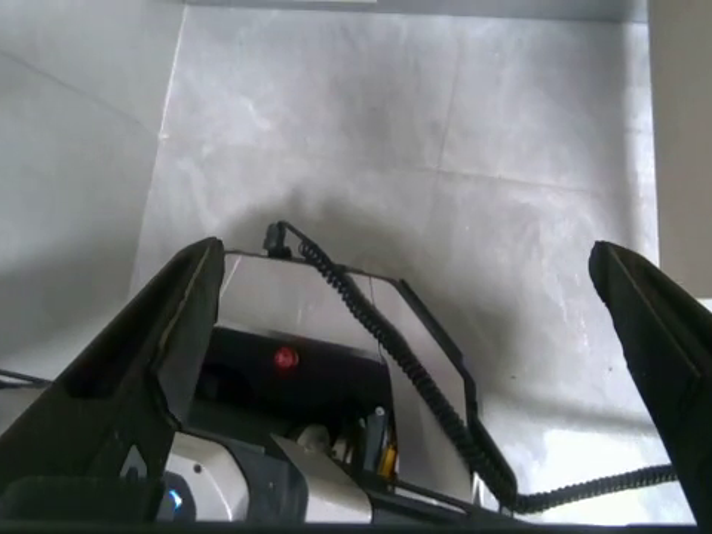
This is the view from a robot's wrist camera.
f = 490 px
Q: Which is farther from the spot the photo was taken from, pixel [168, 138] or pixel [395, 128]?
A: pixel [168, 138]
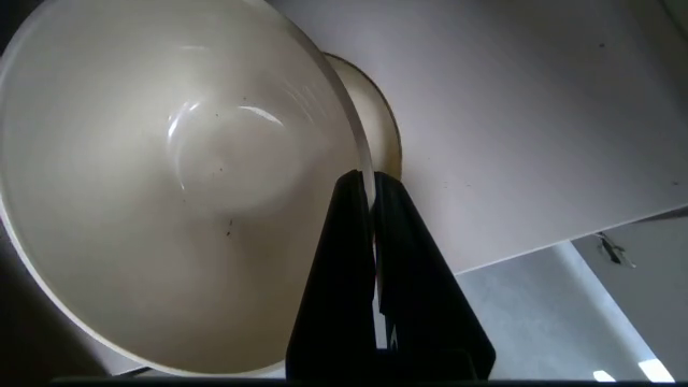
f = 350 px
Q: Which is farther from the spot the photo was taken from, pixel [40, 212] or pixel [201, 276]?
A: pixel [201, 276]
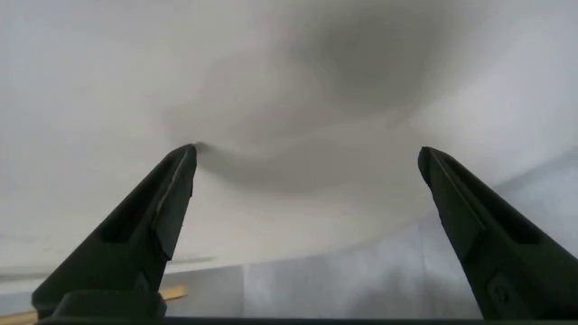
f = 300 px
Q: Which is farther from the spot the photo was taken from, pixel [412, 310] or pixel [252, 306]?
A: pixel [252, 306]
